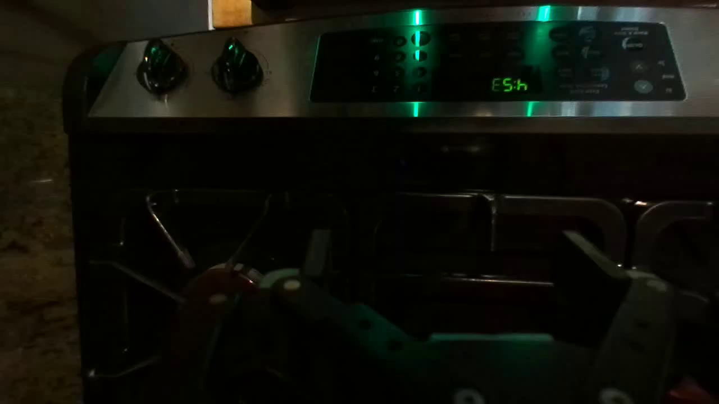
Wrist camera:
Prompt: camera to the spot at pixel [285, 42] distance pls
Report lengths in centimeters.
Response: 41 centimeters or so.

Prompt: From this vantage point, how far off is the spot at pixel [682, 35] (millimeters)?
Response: Approximately 360 millimeters.

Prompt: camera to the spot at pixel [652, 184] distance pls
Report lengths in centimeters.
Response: Roughly 33 centimeters.

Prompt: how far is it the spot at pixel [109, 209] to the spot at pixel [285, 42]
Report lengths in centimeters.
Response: My estimate is 24 centimeters.

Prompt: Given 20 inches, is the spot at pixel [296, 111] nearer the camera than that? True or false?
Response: true

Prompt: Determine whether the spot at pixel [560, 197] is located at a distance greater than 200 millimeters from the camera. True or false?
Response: true

